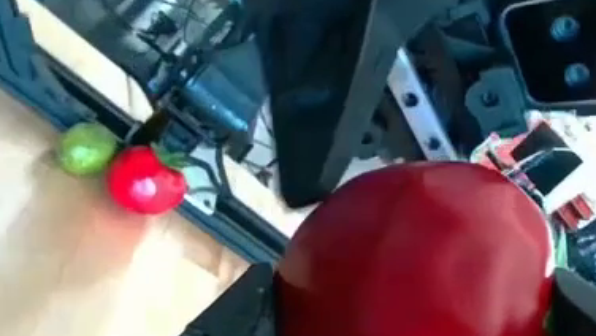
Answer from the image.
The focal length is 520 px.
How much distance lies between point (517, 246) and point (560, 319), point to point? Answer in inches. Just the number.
0.7
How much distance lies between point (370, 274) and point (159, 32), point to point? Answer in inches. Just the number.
111.9
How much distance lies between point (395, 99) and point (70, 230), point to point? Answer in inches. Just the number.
14.5
